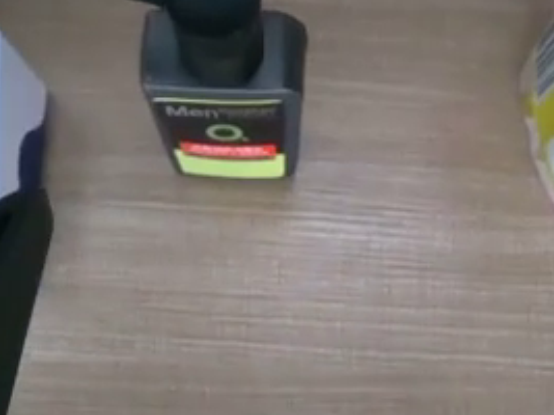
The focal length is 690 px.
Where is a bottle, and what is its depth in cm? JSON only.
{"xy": [225, 48], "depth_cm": 23.0}
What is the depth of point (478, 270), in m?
0.34
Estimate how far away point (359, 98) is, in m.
0.36
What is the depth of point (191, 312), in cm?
33.6
